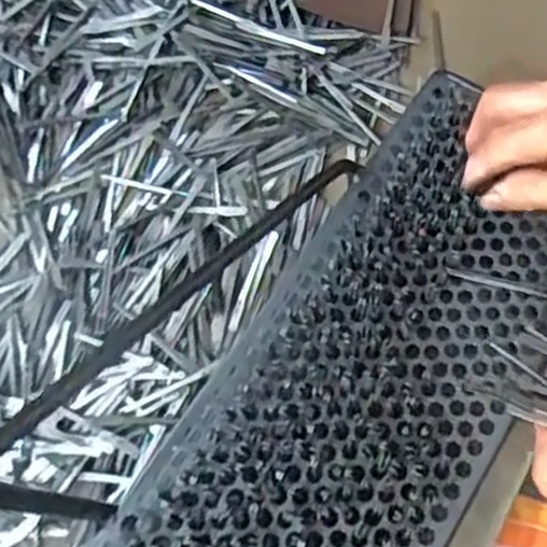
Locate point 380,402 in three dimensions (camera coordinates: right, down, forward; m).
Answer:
(0.057, 0.065, 0.409)

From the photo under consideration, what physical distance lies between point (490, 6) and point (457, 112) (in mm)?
160

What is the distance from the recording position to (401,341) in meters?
0.415

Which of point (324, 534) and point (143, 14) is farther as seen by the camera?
point (143, 14)

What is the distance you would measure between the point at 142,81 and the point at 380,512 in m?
0.341

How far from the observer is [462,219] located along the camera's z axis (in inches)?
16.79

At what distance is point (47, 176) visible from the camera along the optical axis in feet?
1.839

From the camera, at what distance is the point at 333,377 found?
41.5 centimetres

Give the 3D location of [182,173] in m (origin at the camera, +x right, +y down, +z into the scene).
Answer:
(-0.059, -0.070, 0.538)

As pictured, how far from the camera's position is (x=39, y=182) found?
22.04 inches

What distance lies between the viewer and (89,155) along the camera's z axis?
22.05 inches

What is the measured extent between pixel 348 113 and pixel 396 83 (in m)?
0.045

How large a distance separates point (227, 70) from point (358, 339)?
0.239 metres

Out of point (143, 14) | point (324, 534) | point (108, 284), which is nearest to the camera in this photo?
point (324, 534)

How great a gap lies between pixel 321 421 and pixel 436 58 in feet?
0.942

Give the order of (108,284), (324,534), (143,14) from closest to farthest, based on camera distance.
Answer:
(324,534), (108,284), (143,14)

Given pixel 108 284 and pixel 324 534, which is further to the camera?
pixel 108 284

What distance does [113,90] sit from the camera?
566 mm

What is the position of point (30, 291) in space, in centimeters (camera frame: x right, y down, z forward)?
(-14.7, 0.7, 52.6)

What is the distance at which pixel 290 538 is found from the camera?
15.62 inches

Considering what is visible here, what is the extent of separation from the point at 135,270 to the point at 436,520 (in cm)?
24.0

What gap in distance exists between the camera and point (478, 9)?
550 millimetres
